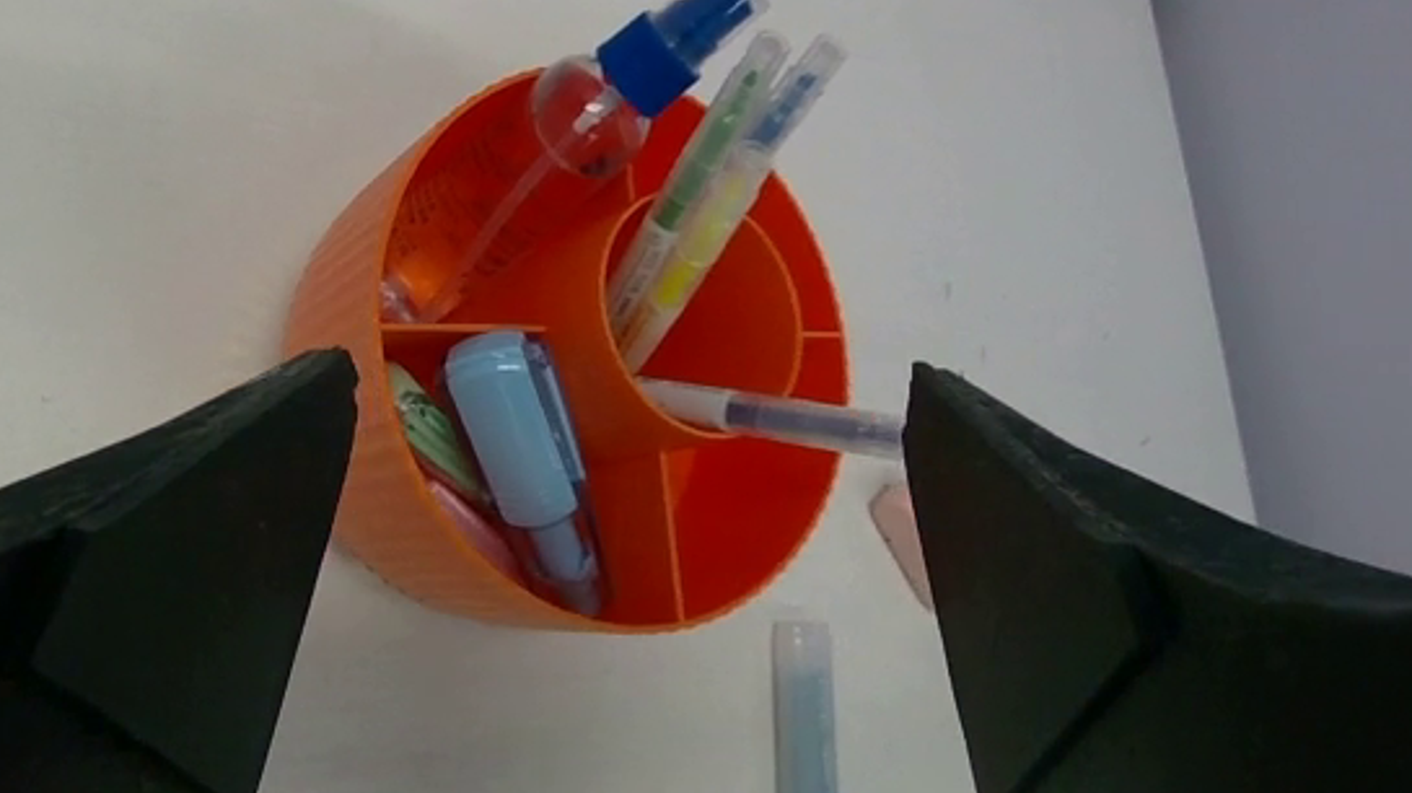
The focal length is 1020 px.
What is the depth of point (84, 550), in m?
0.082
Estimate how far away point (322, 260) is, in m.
0.263
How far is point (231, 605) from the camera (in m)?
0.110
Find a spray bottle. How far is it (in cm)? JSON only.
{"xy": [659, 60], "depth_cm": 24.6}
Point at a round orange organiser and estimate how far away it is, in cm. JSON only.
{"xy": [366, 288], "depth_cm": 22.3}
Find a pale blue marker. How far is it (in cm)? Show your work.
Pixel: (522, 444)
Endpoints: (490, 488), (579, 459)
Apparent span = √((579 - 490)² + (488 - 459)²) = 94 px
Real span ≈ 2.2 cm
Distance from the camera = focal length × real span / apparent span = 1020 × 2.2 / 94 = 23.9 cm
